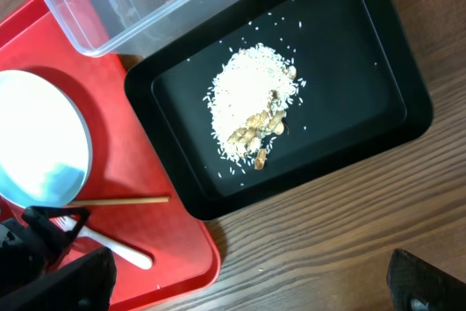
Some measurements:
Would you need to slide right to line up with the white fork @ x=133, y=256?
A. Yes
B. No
B
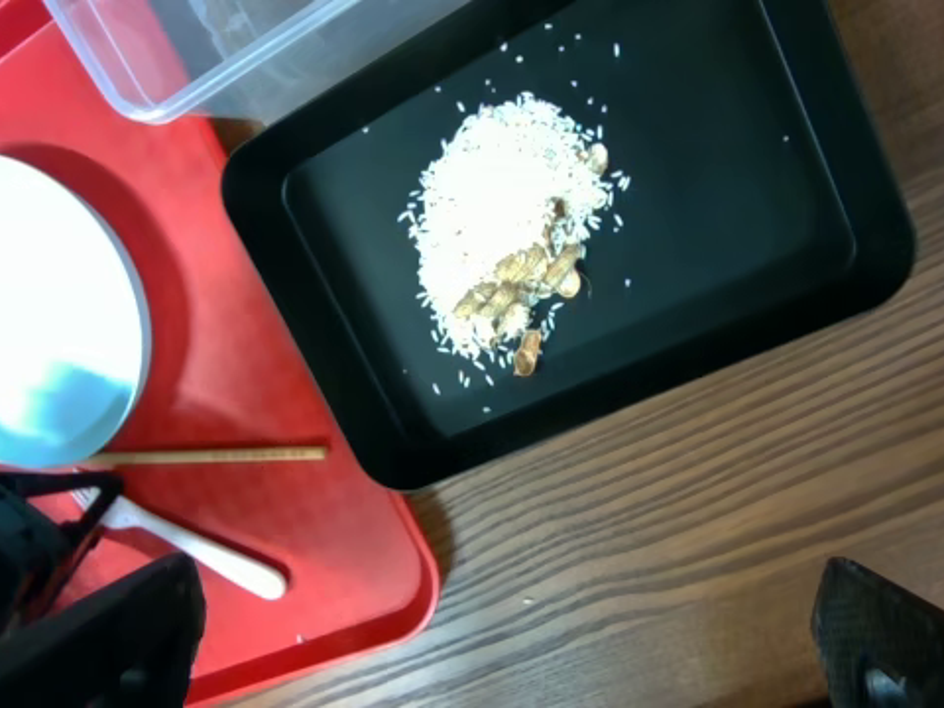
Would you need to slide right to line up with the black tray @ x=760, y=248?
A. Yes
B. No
A
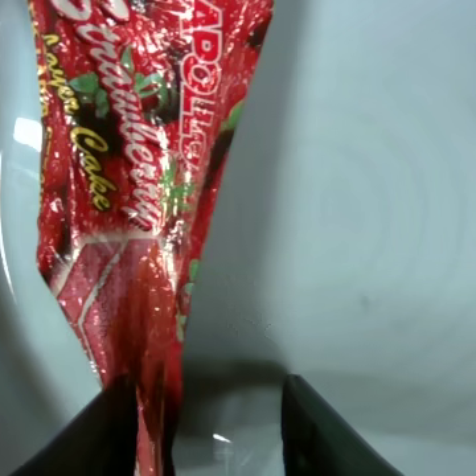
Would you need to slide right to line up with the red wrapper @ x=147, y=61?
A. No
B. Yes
A
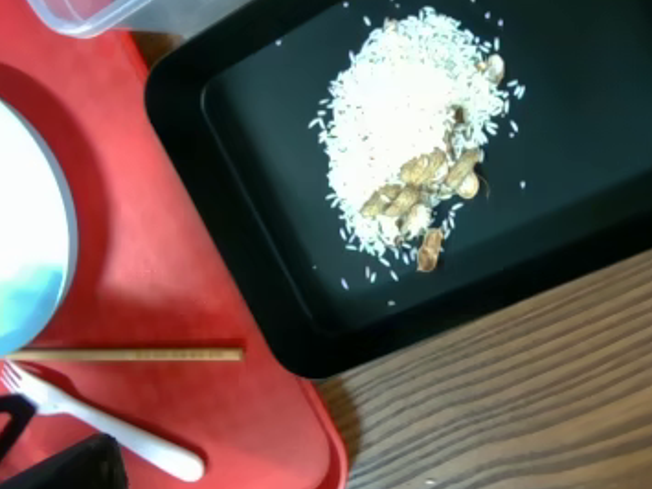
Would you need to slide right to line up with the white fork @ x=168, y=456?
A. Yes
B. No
B
